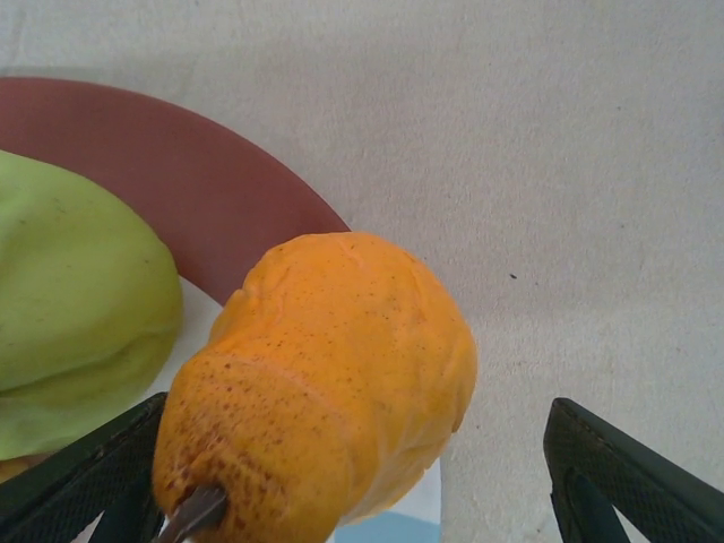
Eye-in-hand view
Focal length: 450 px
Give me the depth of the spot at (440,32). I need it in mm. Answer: 167 millimeters
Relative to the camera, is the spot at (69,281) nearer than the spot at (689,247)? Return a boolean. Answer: true
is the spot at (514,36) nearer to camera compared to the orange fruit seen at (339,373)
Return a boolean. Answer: false
